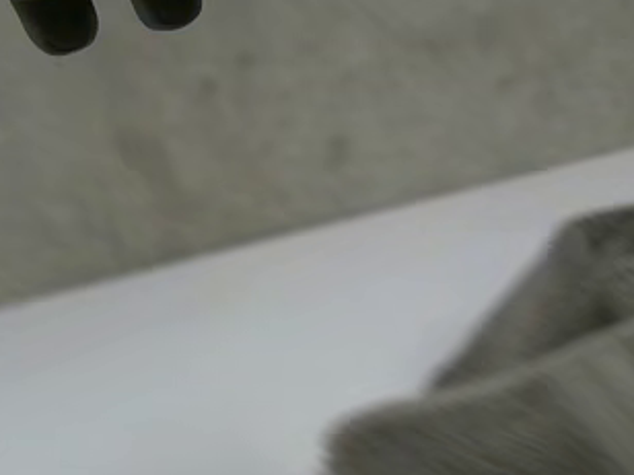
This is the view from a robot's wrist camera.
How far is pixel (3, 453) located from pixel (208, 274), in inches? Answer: approx. 11.0 in
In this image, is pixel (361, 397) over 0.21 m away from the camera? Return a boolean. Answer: true
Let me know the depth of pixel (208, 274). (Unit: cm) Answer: approx. 71.8 cm
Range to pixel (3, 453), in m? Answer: approx. 0.465 m
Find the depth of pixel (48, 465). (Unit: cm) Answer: approx. 44.4 cm
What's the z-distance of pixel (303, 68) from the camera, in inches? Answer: approx. 30.3 in
